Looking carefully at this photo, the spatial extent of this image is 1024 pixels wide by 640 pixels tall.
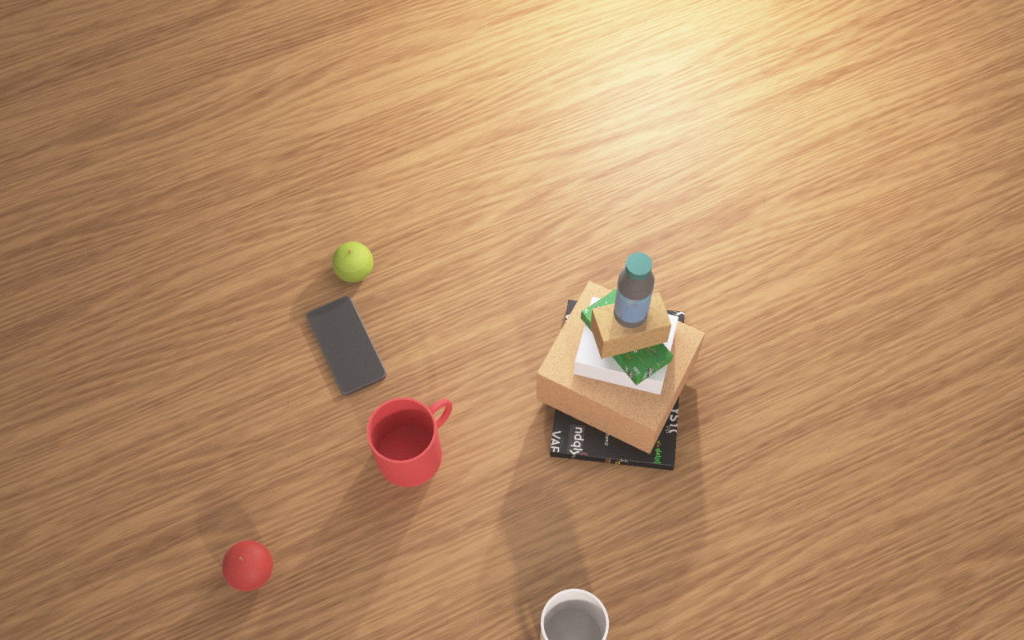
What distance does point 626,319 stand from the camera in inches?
53.55

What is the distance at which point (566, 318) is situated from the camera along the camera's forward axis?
1613mm

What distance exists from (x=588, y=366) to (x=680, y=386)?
0.144 meters

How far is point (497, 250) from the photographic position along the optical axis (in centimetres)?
168.8

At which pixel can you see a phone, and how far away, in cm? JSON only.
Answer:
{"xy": [346, 346], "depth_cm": 161.2}

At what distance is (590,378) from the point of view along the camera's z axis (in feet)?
4.829

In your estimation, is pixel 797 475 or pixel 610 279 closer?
pixel 797 475

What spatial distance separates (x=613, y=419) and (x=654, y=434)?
2.41 inches

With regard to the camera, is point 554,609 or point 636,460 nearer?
point 554,609

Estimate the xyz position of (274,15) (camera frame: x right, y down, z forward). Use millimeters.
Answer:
(-405, -518, 1900)

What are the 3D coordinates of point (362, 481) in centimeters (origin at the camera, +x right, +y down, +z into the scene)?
(-20.4, 22.1, 153.0)

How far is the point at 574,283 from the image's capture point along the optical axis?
1.661 meters

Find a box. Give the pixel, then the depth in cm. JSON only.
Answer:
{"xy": [630, 338], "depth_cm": 138.3}

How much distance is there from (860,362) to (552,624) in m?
0.578

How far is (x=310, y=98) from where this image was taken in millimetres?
1820

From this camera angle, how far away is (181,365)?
5.290 feet

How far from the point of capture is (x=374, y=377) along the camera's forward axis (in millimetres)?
1590

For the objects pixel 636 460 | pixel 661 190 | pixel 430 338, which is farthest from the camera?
pixel 661 190

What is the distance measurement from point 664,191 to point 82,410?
0.918 metres
